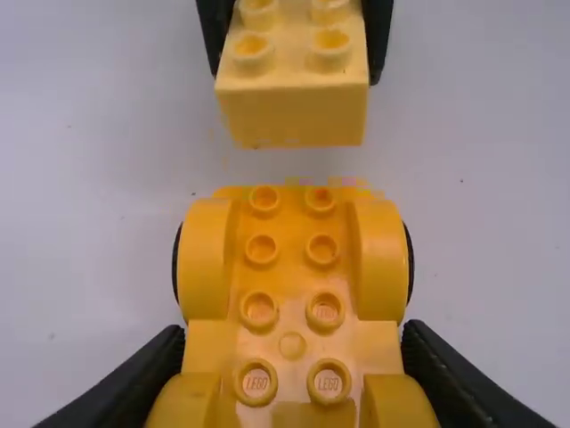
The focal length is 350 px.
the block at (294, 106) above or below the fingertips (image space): above
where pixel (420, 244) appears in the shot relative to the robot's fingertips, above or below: above
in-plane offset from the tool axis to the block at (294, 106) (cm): 0.0 left, 6.1 up
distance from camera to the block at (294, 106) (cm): 7.6
